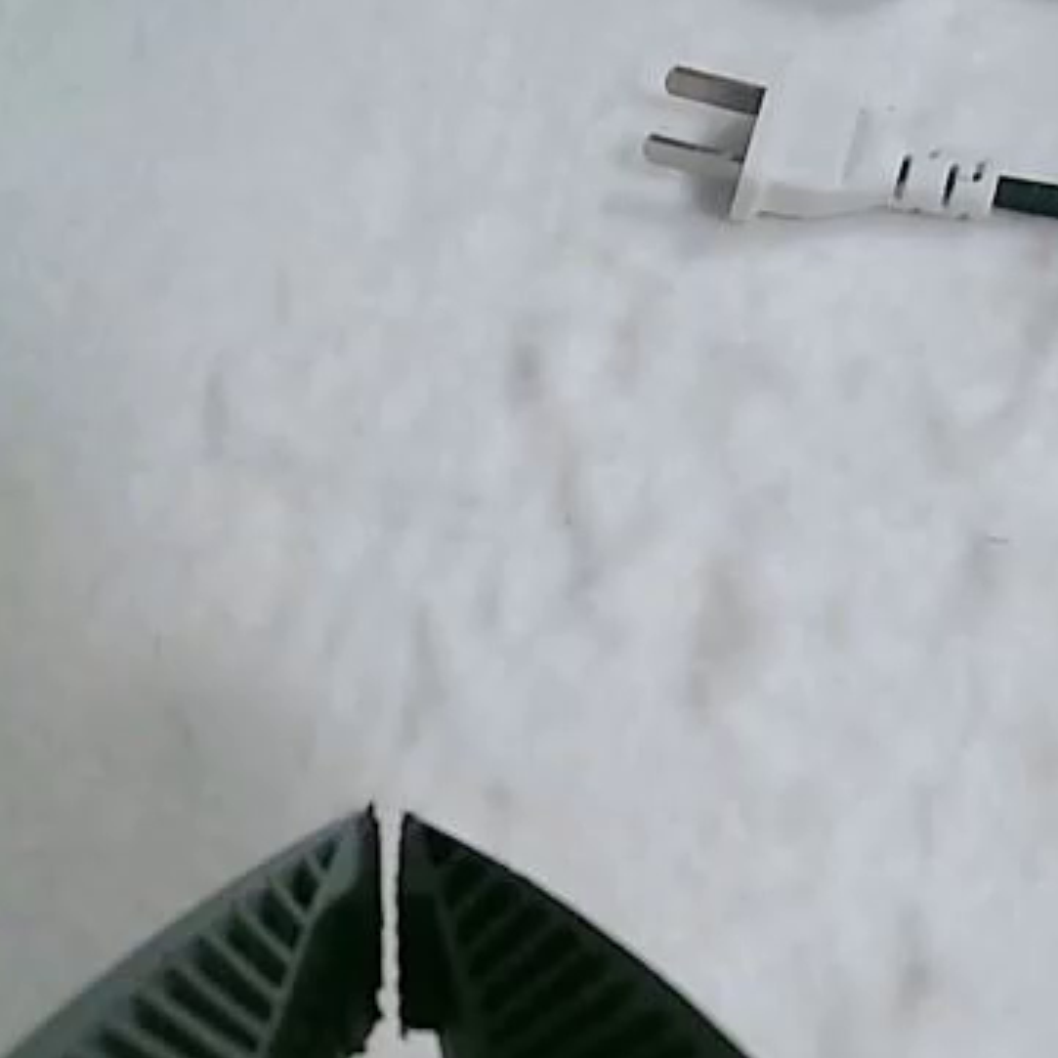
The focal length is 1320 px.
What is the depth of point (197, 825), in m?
0.193
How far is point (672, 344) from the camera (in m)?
0.203
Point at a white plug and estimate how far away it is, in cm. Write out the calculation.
Pixel: (813, 153)
Opposite edges: (649, 139), (991, 163)
Size in the image = √((991 - 649)² + (163 - 139)²) = 343 px
Actual size ≈ 5.1 cm
Depth = focal length × actual size / size in the image = 1320 × 5.1 / 343 = 19.6 cm
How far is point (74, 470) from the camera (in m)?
0.214
